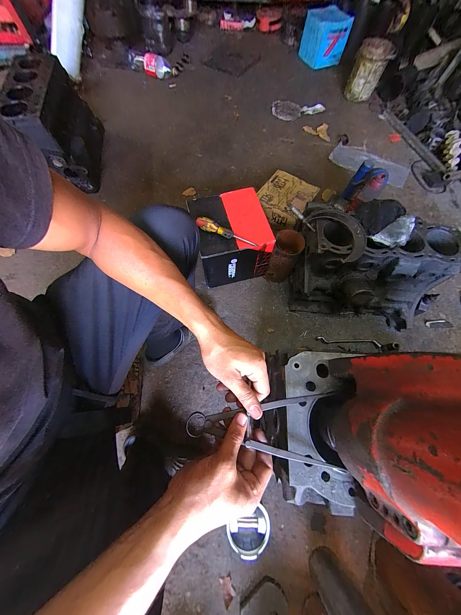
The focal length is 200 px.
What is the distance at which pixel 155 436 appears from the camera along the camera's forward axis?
585 millimetres

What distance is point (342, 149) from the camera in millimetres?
1022

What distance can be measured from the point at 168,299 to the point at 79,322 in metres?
0.203

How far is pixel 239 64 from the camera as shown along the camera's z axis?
4.711 ft

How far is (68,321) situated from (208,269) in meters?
0.398

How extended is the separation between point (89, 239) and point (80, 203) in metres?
0.042

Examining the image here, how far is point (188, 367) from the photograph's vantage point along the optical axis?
68.8 centimetres

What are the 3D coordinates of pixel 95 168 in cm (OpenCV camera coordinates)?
(-68.9, -71.3, 104.7)

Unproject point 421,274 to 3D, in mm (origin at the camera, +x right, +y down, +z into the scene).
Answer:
(540, -94, 578)

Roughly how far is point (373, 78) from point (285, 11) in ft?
2.314

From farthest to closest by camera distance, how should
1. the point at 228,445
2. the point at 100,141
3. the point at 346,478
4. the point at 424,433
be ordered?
the point at 100,141, the point at 346,478, the point at 228,445, the point at 424,433

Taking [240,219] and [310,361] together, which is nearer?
[310,361]

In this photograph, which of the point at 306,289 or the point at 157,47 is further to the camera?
the point at 157,47

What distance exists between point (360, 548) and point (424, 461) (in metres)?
0.685

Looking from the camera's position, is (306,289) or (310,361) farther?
(306,289)

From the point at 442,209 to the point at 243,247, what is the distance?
3.270 ft

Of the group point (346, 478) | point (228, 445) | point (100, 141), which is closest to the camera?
point (228, 445)

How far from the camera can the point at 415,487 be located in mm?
139

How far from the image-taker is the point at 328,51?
46.16 inches

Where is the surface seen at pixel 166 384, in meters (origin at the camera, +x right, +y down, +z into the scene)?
(-0.210, 0.251, 0.670)

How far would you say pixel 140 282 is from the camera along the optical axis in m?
0.291

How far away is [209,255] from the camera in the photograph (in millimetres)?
598

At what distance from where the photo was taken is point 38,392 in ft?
0.826
